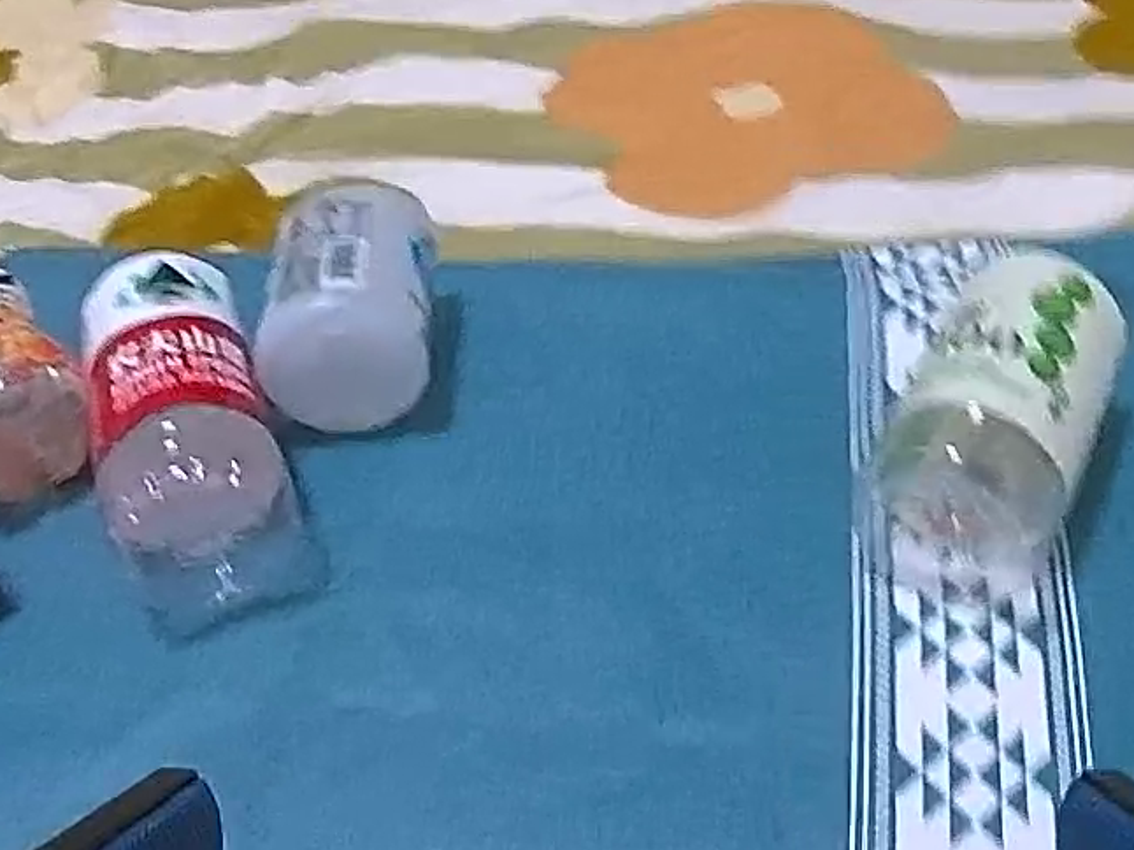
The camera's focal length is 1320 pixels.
> With left and right reversed by mistake, which of the white-and-green cup at (997, 413) or the grey cup at (357, 308) would be picked as 'the one on the right'?
the grey cup
> Would it be wrong to say the white-and-green cup at (997, 413) is in the left half of the picture?
yes
> If the photo were a map with north at the top, would the grey cup at (357, 308) be north of the red-labelled cup at (190, 448)?
yes
> Pushing it toward the image centre, which direction does the grey cup at (357, 308) go: left or right?
right
> Which half of the photo should I crop off to keep the red-labelled cup at (190, 448), right or left?
right
